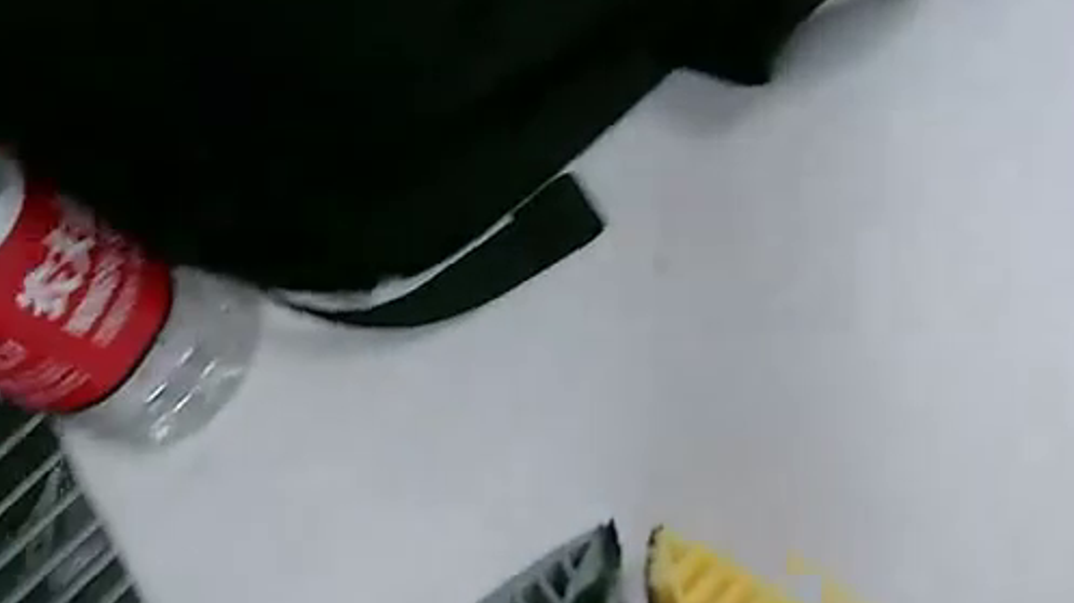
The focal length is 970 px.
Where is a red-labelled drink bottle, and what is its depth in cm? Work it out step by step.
Pixel: (113, 340)
Edges: (36, 409), (128, 243)
Span in the image = √((128 - 36)² + (409 - 243)²) = 190 px
Real span ≈ 5.4 cm
Depth = focal length · real span / span in the image = 970 · 5.4 / 190 = 27.6 cm
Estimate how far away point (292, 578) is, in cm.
26.6
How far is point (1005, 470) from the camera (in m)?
0.220
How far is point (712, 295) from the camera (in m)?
0.266
